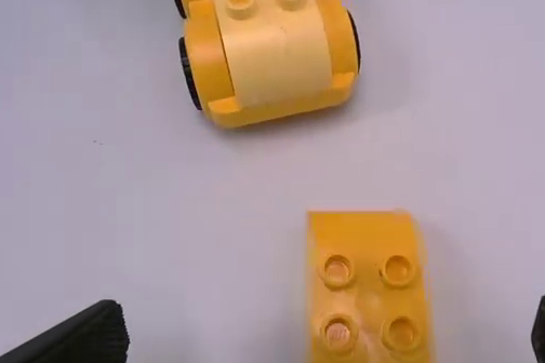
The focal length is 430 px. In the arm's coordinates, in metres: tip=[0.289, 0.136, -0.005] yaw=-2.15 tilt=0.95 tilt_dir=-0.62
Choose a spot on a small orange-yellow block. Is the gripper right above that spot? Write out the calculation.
Small orange-yellow block: at (368, 336)
Going straight down, the gripper lands at: (327, 327)
Gap right in the image ≈ 0.010 m
Gap up in the image ≈ -0.002 m
Image right, in the arm's axes = (cos(yaw), sin(yaw)) = (cos(-2.15), sin(-2.15)) = (-0.547, -0.837)
Image up, in the arm's axes = (-sin(yaw), cos(yaw)) = (0.837, -0.547)
Move = gap right * image right + gap up * image up = 0.010 * (-0.547, -0.837) + (-0.002) * (0.837, -0.547) = (-0.007, -0.007) m
New position = tip + move = (0.289, 0.136) + (-0.007, -0.007) = (0.282, 0.129) m
Length of the move = sqrt((-0.007)^2 + (-0.007)^2) = 0.010 m
Lined up (within 0.02 m)? 0.010 < 0.02, so yes
